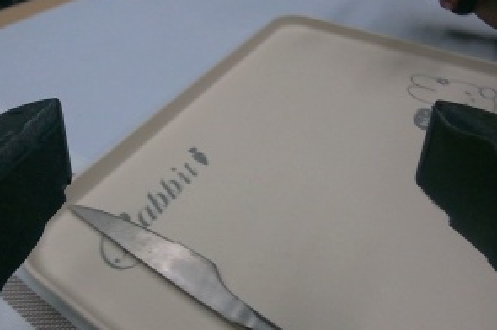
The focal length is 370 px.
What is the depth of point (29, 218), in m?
0.07
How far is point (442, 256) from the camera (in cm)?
20.8
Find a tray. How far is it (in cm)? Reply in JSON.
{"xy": [263, 172], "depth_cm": 25.5}
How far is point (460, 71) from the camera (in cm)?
36.1
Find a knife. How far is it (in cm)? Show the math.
Pixel: (184, 266)
Endpoints: (168, 278), (188, 249)
Size in pixels = sqrt((188 - 168)^2 + (278 - 249)^2) = 35 px
Physical size ≈ 1.9 cm
Distance = focal length * physical size / size in pixels = 370 * 1.9 / 35 = 20.1 cm
